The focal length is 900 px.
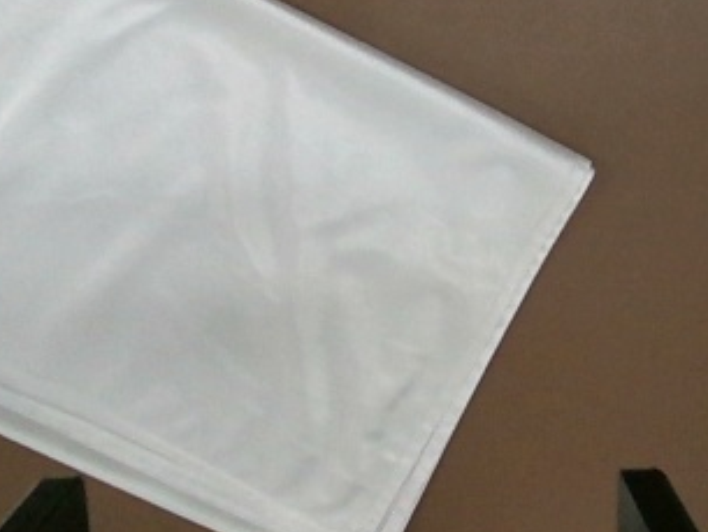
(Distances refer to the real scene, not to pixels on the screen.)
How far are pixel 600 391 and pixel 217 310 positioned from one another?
0.27 meters

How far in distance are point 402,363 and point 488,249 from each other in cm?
10.0

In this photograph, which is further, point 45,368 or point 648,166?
point 45,368

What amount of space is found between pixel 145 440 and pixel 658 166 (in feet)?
1.34

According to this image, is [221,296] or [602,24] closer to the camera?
[602,24]

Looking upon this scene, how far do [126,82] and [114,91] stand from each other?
0.01 meters

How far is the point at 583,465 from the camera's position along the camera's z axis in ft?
2.13

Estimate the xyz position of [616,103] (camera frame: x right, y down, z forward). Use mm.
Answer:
(178, -110, 593)

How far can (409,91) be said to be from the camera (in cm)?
59.7

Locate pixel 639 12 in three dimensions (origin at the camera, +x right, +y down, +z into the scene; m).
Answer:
(0.192, -0.170, 0.579)

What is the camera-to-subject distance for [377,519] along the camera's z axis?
66.6cm

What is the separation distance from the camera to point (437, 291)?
0.63 m

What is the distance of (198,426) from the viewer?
66.1 centimetres

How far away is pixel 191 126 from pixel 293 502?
27.6cm

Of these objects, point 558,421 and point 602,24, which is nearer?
point 602,24

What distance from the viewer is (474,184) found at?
0.61m

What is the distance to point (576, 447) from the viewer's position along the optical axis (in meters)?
0.65

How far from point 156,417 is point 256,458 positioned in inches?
3.01

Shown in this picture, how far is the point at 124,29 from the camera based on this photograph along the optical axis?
0.60 metres

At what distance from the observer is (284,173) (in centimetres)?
61.6

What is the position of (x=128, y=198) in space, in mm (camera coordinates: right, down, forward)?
(-154, -47, 628)
